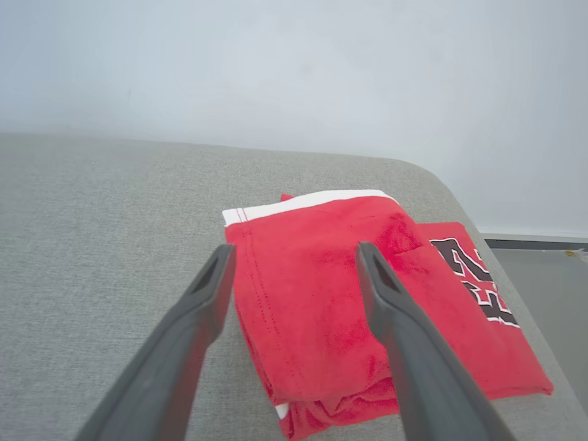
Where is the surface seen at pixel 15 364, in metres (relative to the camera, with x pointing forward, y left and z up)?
(0.180, 0.177, -0.090)

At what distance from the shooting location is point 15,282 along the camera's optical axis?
21.7cm

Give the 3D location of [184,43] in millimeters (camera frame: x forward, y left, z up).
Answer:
(452, 159, 256)

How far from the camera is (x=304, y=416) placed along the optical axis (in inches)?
6.59

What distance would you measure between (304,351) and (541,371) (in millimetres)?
194

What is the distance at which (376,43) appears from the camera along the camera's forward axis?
1.518 ft

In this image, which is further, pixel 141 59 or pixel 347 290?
pixel 141 59

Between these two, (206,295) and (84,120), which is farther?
(84,120)

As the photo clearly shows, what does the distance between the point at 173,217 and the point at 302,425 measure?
207mm

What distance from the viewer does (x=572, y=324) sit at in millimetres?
629

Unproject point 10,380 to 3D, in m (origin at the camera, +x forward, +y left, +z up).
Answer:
(0.174, 0.175, -0.098)

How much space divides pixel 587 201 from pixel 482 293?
71.3 cm

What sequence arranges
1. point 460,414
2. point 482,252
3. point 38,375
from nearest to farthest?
1. point 460,414
2. point 38,375
3. point 482,252

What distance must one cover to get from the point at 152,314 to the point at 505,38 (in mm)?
606

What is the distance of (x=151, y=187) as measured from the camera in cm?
31.4

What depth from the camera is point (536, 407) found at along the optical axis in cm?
20.3

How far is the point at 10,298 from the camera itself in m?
0.209

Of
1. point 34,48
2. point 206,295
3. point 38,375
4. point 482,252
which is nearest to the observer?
point 206,295

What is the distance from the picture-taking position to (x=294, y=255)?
201mm

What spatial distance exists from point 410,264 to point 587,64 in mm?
570

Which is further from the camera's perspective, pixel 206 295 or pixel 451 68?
pixel 451 68

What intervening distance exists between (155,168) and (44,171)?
0.355 feet

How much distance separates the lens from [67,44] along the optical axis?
1.456 ft
